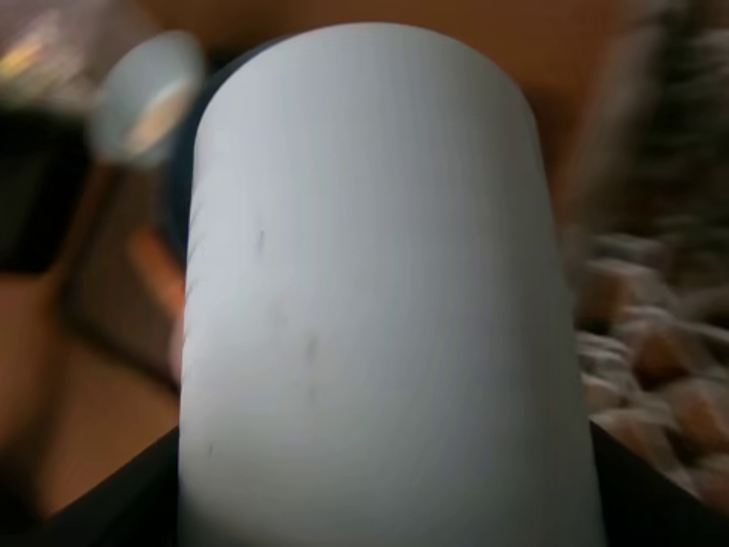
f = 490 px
Please compare point [694, 44] and point [56, 303] and say which is nearer to the camera.
A. point [56, 303] B. point [694, 44]
B.
depth from camera for point [163, 327]
A. 240 millimetres B. 427 millimetres
B.
Let me know the depth of point [419, 450].
A. 60 millimetres B. 130 millimetres
A.
What's the z-distance of point [363, 249] from the camera?
A. 46 millimetres B. 67 millimetres
B.
Need to know the nearer one: point [100, 157] or point [576, 230].
A. point [576, 230] B. point [100, 157]
A.
What's the 3D distance point [694, 44] to point [363, 249]?
A. 208 millimetres B. 517 millimetres C. 328 millimetres
C.
